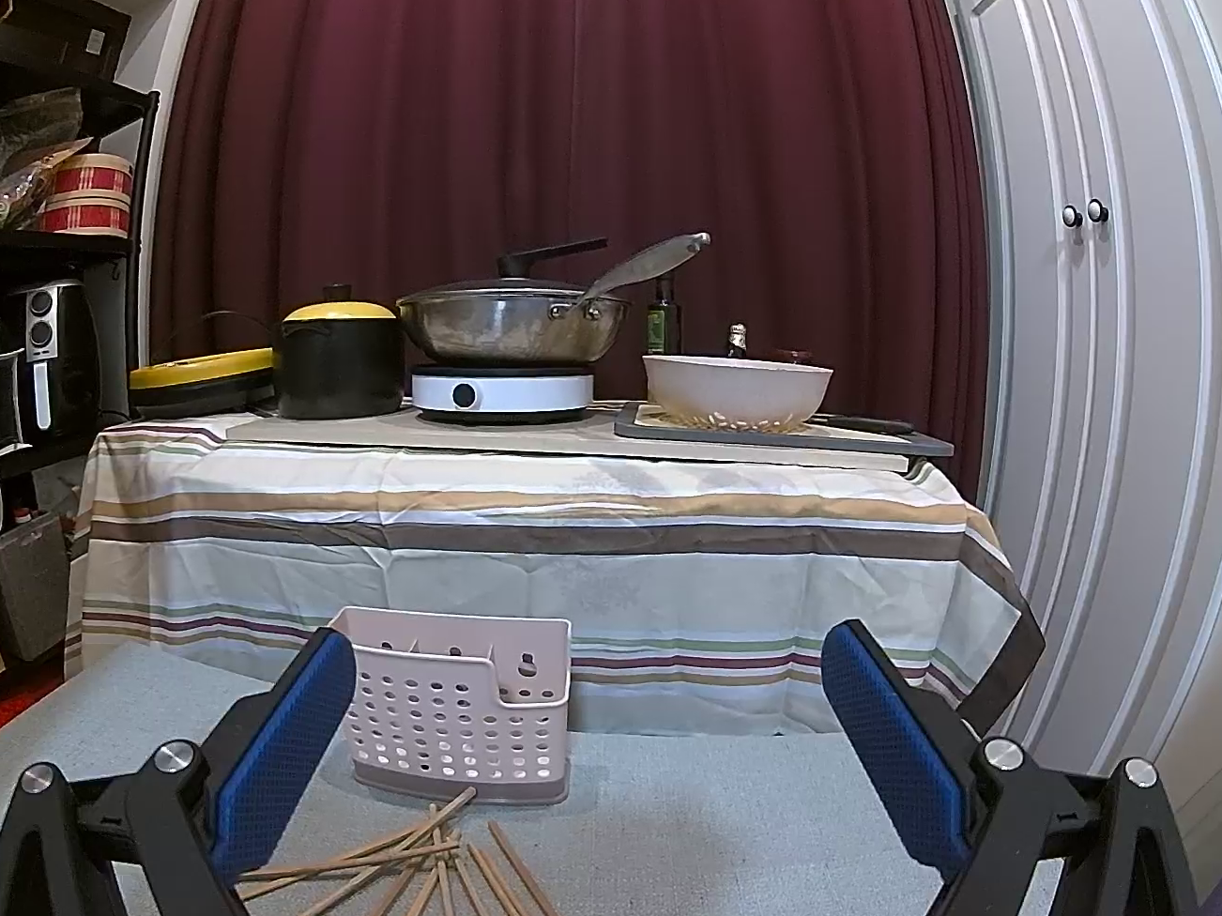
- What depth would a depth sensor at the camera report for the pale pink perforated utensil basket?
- 38.8 cm
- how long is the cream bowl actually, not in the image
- 20.8 cm
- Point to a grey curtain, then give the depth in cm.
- This photo doesn't show any grey curtain.
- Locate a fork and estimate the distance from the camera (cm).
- I'd need a view that shows the fork, and this one doesn't.
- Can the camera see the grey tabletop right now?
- yes
